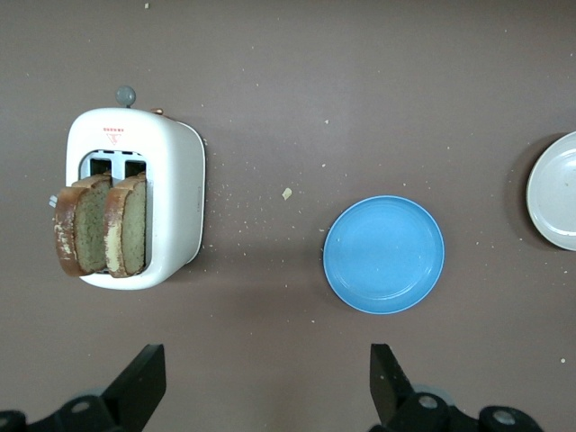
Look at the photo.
> In three-dimensional space, how far apart are the spot at pixel (158,78) and the spot at pixel (39,184)? No need to be exact. Answer in a sentence.
That's roughly 265 mm.
> Need the closer of the spot at pixel (177,170) and the spot at pixel (264,384) to the camera. Tell me briefly.
Should be the spot at pixel (177,170).
> Please tell me whether the spot at pixel (158,78) or the spot at pixel (184,235) is farther from the camera. Answer in a sentence.
The spot at pixel (158,78) is further away.
> I want to know how far the spot at pixel (13,157) is from the camera. No need to be exact. Tell me briefly.
563 mm or so.
> Please give distance of the spot at pixel (184,235) from the spot at pixel (514,49). No need to be exact. Tell me briefly.
About 579 mm.
> The spot at pixel (177,170) to the spot at pixel (264,384), how far? No need to be exact. Tell me briefly.
Roughly 413 mm in a straight line.
> At what distance from the camera does the spot at pixel (39,184) appear? No need to be exact. Tell me briefly.
569 mm, roughly.
